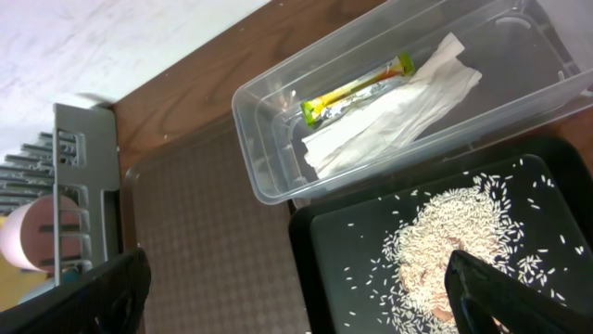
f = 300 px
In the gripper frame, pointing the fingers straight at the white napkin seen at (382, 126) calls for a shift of 9.8 cm right and 3.0 cm down.
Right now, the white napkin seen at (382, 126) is 27.7 cm from the gripper tips.
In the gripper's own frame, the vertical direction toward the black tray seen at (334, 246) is down.
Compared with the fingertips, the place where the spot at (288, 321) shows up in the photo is lower.
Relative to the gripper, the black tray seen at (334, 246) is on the right.
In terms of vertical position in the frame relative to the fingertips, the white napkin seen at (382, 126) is further up.
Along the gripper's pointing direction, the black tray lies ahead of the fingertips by 21.0 cm.
